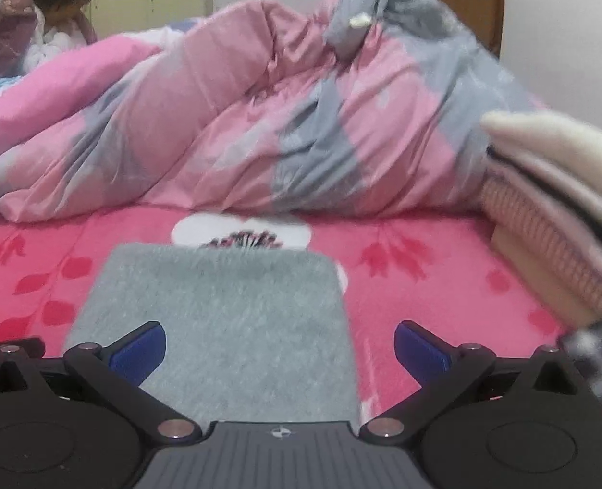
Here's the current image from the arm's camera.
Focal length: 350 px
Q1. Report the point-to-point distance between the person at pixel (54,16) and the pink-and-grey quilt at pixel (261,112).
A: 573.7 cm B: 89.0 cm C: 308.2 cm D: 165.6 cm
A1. B

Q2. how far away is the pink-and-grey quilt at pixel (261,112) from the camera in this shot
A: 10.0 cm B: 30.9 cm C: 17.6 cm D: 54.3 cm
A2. D

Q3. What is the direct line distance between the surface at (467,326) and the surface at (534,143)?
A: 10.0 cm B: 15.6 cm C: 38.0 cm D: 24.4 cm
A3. D

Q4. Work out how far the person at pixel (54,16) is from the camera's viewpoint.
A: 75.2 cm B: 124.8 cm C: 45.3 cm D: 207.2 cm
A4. A

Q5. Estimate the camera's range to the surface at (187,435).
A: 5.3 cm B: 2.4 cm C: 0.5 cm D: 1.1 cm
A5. A

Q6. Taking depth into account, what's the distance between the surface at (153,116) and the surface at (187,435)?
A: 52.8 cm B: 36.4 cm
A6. A

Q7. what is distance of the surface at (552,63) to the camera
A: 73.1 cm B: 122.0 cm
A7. B

